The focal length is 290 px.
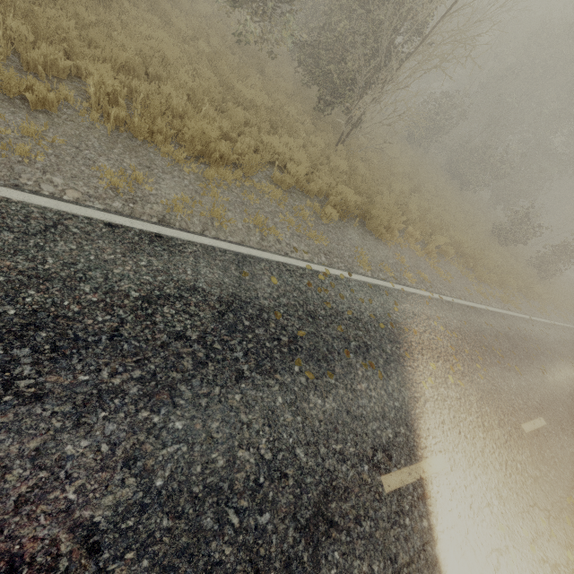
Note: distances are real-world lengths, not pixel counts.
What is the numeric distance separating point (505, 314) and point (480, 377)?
607cm

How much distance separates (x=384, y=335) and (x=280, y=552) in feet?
12.6

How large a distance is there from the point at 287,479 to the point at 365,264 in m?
5.25

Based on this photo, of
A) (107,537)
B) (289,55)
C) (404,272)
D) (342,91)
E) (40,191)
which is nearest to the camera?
(107,537)

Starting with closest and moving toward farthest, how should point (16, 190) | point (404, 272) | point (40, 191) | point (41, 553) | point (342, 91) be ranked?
point (41, 553)
point (16, 190)
point (40, 191)
point (404, 272)
point (342, 91)

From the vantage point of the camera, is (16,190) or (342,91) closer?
(16,190)

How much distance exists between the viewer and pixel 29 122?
411 centimetres

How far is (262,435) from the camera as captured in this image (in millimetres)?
3078

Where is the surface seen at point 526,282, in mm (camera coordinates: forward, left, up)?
(15766, -13179, 271)

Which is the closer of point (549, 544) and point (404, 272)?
point (549, 544)

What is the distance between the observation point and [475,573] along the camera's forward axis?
11.7 feet

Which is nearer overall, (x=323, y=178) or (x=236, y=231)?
(x=236, y=231)

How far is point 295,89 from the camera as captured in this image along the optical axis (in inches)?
501

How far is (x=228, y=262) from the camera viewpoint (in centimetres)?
443

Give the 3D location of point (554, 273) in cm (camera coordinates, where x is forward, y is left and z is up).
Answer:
(2020, -1885, 98)

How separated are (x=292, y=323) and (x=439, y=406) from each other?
3.18m

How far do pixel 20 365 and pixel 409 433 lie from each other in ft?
15.6

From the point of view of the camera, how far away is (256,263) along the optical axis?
189 inches

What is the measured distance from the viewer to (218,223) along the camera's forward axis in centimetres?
491

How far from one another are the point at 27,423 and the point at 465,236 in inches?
700

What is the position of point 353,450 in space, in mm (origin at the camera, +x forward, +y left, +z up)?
(3600, -838, -2053)

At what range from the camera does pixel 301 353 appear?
409cm

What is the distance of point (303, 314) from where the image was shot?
182 inches
